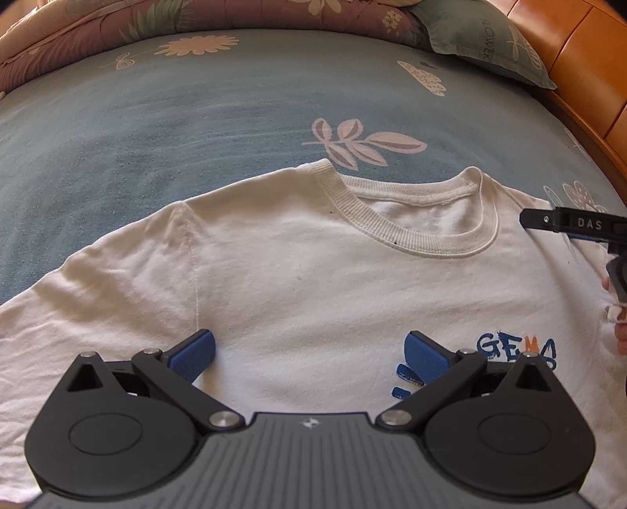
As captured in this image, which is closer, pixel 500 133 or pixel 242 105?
pixel 242 105

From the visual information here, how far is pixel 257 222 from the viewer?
18.6cm

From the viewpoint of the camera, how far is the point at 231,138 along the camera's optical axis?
0.23 metres

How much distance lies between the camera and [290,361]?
14.3 cm

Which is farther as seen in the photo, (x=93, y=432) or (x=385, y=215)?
(x=385, y=215)

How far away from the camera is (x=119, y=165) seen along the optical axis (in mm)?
200

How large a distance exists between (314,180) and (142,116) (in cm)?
20.7

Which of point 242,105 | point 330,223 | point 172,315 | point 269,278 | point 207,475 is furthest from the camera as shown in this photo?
point 242,105

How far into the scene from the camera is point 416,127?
284 millimetres

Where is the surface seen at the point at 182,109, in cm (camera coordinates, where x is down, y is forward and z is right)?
(-16.2, 25.3, -13.4)

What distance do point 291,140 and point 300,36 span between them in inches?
15.96

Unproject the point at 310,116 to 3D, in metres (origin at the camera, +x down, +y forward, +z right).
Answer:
(-0.147, 0.264, -0.001)

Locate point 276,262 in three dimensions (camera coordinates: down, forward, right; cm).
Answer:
(-0.1, 17.3, -2.0)

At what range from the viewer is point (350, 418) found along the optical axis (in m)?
0.06

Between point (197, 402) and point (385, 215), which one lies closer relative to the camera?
point (197, 402)

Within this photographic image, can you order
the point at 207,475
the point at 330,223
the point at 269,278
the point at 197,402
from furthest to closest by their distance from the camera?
the point at 330,223 > the point at 269,278 > the point at 197,402 > the point at 207,475

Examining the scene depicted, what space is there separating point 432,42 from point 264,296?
65.3 cm

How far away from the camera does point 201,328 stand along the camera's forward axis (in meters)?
0.14

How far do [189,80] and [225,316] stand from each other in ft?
1.04

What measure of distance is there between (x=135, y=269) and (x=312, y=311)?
110 millimetres

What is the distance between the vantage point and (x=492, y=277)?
18.5 cm

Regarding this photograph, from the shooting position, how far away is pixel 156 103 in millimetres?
255

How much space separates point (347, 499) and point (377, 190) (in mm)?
206
